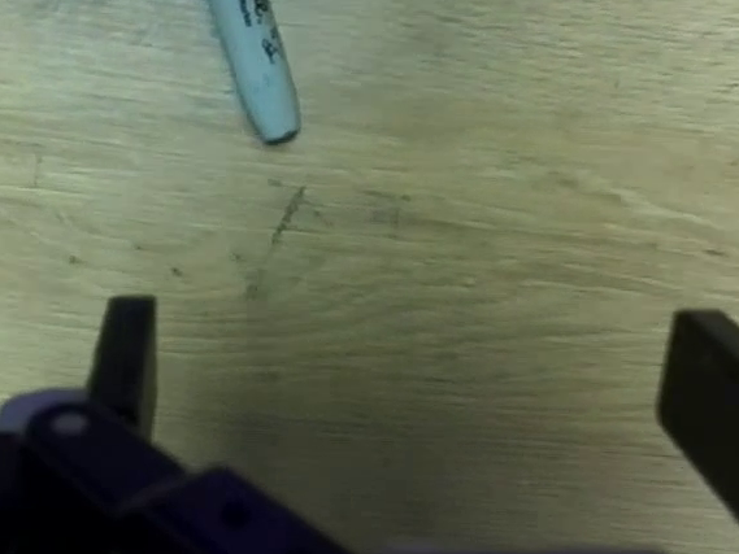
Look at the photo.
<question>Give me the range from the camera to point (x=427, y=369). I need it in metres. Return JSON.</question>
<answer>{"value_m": 0.342}</answer>
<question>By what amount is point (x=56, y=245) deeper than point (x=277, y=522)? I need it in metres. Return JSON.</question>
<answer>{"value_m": 0.222}</answer>
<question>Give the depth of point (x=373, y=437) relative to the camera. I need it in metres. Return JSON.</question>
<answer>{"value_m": 0.345}</answer>
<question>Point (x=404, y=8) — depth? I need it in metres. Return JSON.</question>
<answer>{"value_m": 0.313}</answer>
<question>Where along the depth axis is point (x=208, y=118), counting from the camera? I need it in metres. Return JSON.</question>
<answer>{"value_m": 0.312}</answer>
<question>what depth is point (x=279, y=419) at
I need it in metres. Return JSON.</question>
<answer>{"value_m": 0.339}</answer>
